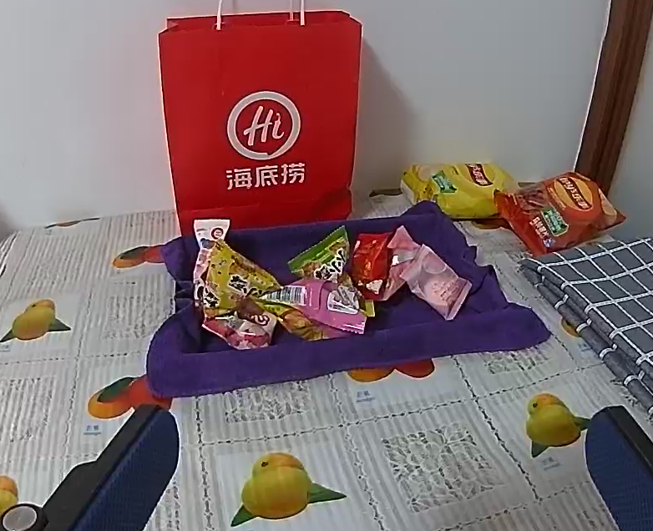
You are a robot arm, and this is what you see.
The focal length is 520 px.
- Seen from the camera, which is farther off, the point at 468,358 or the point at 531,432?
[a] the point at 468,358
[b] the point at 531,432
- [a] the point at 468,358
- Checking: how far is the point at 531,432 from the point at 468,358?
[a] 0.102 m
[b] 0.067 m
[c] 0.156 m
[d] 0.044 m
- [a] 0.102 m
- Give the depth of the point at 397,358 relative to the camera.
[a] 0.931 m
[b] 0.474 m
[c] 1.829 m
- [b] 0.474 m
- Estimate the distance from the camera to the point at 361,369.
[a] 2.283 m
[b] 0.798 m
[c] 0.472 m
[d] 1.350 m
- [c] 0.472 m
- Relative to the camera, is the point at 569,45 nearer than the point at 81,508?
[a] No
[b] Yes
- [a] No
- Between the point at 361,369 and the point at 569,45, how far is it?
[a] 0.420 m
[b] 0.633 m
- [b] 0.633 m
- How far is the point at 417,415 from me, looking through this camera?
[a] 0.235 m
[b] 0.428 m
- [b] 0.428 m
